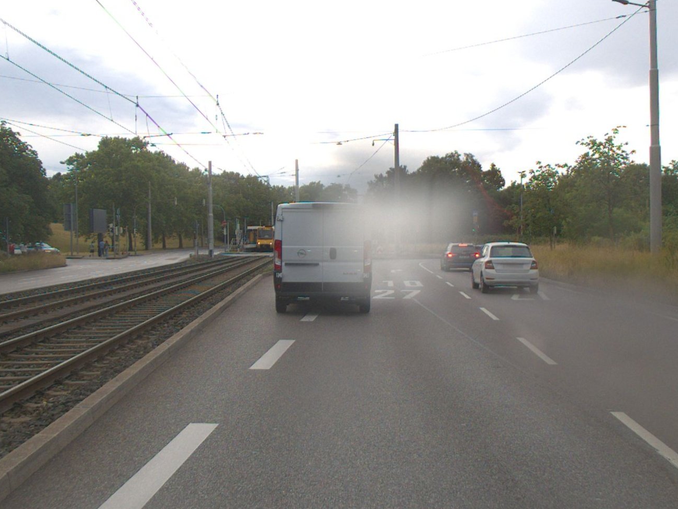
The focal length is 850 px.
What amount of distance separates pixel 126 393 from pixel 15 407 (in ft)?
3.21

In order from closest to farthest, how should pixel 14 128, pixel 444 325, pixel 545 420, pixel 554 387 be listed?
pixel 545 420 < pixel 554 387 < pixel 444 325 < pixel 14 128

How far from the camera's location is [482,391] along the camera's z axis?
826cm

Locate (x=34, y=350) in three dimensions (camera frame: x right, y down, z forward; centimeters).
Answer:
(-426, 129, 1186)

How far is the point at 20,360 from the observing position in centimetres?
1111

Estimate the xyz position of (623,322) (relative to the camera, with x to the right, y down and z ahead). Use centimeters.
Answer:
(509, 114, 1511)

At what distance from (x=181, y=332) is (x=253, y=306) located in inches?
231

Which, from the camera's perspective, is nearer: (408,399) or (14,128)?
(408,399)

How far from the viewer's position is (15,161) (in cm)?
6288

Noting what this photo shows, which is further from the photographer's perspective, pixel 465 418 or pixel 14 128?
pixel 14 128

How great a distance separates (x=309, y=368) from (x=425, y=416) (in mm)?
2626

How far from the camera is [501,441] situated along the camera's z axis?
20.3 feet

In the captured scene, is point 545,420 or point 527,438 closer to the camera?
point 527,438

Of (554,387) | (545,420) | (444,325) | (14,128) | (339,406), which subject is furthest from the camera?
(14,128)

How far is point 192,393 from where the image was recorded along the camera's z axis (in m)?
8.04

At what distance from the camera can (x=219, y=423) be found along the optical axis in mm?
6756

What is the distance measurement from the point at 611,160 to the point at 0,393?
36027mm

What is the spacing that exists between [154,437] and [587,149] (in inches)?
1431

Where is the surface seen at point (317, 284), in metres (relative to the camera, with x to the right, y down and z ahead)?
(-0.42, 0.56, 16.62)

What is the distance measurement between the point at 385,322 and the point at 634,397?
691 centimetres

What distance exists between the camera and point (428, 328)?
13717mm

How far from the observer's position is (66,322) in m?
15.1

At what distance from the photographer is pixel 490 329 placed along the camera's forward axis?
1344cm
